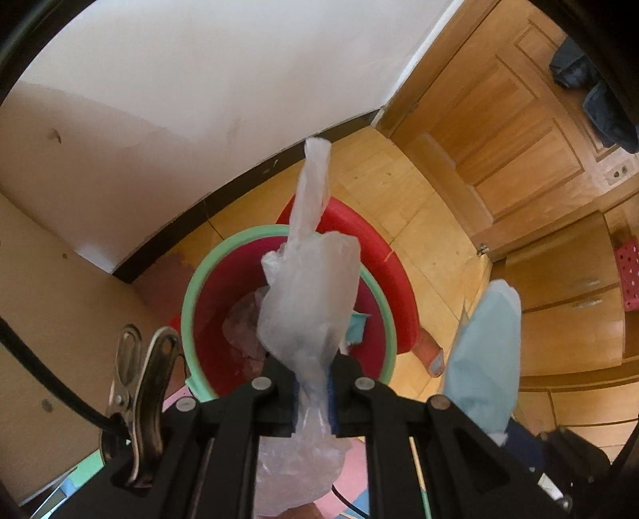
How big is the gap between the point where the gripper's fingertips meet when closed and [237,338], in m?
0.353

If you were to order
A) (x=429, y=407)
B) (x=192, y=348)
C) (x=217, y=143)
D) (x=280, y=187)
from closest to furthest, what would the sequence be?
(x=429, y=407) < (x=192, y=348) < (x=217, y=143) < (x=280, y=187)

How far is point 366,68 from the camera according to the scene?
2.047ft

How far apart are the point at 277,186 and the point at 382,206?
44.8 centimetres

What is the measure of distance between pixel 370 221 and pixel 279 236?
0.726m

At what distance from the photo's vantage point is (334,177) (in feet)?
3.150

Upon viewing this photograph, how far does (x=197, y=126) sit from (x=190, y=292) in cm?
39.5

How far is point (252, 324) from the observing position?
44.3cm

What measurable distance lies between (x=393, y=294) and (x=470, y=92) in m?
1.004

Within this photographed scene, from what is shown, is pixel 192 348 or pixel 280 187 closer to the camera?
pixel 192 348

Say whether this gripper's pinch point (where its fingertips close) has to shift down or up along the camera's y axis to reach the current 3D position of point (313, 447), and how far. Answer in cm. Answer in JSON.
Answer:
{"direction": "down", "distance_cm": 5.4}

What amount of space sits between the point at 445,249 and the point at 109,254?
1290mm

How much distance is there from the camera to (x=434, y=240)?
3.378 feet

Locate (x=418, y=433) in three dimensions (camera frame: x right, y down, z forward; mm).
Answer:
(36, 54, 63)

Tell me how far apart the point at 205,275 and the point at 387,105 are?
125.9 centimetres

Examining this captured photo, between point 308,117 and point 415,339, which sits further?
point 308,117

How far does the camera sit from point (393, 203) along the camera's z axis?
101.4 centimetres

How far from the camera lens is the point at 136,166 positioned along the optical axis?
0.364m

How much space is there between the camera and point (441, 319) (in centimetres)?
92.8

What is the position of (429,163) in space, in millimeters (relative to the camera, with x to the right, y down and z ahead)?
(605, -557, 1061)

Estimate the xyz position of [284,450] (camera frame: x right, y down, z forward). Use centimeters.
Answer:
(-1.4, 9.1, 10.0)

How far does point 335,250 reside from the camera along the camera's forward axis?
4.06 inches

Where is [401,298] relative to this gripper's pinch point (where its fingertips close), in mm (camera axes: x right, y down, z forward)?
(128, 3, 200)

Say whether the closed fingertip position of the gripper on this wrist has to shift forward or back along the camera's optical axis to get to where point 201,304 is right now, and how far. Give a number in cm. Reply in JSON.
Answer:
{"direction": "forward", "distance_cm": 12.4}

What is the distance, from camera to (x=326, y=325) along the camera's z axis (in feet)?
0.309

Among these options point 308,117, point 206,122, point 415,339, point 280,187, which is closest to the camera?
point 415,339

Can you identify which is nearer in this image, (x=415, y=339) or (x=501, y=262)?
(x=415, y=339)
